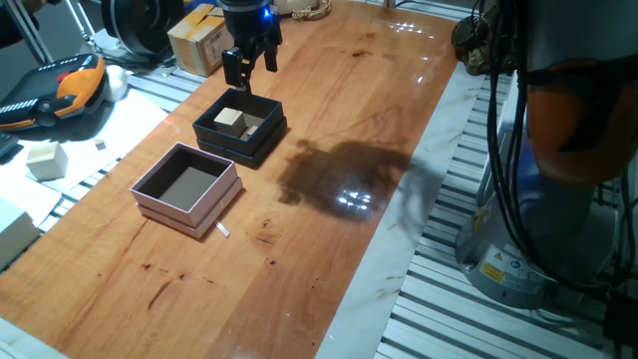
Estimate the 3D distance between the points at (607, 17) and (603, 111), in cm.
9.0
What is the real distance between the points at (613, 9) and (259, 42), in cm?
51.3
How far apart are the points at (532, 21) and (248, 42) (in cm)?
43.3
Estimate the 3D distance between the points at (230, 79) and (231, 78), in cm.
0.3
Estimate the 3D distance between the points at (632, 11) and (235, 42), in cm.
53.1
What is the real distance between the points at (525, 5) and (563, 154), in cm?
16.3
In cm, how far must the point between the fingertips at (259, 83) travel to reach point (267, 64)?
4.5
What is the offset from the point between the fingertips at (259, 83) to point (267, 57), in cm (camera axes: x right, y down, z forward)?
1.4, -4.9, 0.5
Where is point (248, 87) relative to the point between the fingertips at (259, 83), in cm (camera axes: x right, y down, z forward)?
-1.2, 1.7, -5.1
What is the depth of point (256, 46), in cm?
75.3
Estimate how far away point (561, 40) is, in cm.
46.0
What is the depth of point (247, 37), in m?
0.725
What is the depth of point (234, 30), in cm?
72.2
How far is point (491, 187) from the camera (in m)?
0.719
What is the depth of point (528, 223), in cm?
66.0
